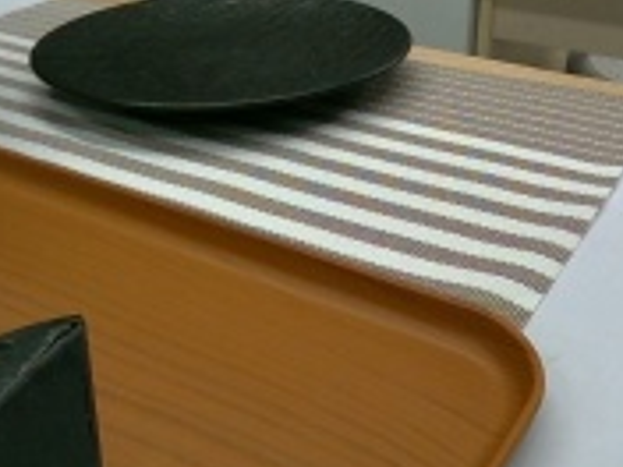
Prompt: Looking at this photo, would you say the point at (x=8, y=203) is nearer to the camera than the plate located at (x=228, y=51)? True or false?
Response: true

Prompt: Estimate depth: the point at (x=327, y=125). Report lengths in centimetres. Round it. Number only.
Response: 39

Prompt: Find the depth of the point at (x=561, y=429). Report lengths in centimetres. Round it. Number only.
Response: 20

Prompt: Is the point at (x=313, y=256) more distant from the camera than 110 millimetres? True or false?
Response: true

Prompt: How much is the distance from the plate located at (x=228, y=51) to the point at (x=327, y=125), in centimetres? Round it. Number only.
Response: 11

